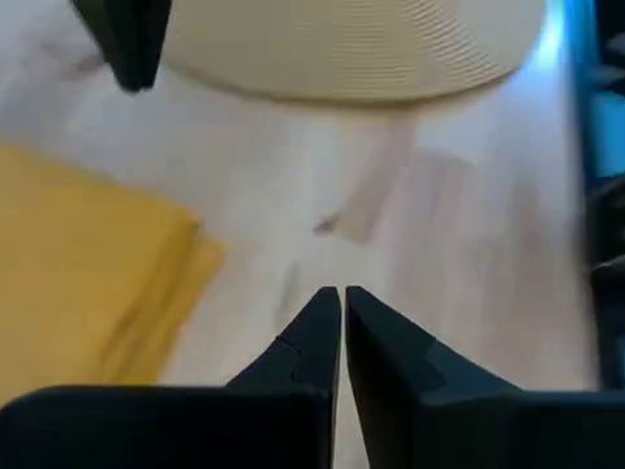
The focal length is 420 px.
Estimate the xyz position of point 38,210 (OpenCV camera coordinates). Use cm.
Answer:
(-12.2, -1.1, 18.1)

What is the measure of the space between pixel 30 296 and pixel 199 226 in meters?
0.077

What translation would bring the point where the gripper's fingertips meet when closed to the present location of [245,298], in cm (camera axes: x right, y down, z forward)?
(-3.7, 1.0, 8.5)

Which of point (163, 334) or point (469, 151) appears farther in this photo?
point (469, 151)

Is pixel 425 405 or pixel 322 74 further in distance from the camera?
pixel 322 74

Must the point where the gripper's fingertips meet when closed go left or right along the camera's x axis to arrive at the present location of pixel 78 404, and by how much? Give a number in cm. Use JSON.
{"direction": "left", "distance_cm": 2.4}

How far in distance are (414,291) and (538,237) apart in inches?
3.47

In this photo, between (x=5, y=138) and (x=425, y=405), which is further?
(x=5, y=138)

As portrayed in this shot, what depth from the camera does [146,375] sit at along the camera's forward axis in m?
0.169

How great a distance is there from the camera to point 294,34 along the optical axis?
0.287 meters

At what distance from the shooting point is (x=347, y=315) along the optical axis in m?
0.093

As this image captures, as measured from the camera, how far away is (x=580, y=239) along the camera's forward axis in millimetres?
251

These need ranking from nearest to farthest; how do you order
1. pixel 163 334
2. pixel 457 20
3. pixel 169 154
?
pixel 163 334 < pixel 169 154 < pixel 457 20

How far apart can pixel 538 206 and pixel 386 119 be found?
0.347ft

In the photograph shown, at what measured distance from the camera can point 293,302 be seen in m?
0.199

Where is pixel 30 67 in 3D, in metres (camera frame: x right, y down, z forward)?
(-0.164, -0.098, 0.237)

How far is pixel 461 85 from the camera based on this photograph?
291mm

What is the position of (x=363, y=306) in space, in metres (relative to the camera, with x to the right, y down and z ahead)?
(0.011, 0.016, 0.094)

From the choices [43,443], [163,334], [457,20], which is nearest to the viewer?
[43,443]

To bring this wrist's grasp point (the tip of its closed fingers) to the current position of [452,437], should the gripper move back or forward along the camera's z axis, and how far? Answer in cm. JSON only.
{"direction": "back", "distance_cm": 6.6}

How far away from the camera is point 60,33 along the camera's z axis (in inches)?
10.02

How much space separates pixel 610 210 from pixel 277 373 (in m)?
0.224

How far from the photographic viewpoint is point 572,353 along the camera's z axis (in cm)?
21.4

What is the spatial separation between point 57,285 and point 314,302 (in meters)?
0.125

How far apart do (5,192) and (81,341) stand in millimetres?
83

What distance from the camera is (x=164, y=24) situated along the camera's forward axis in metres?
0.176

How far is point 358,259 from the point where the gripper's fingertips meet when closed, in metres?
0.109
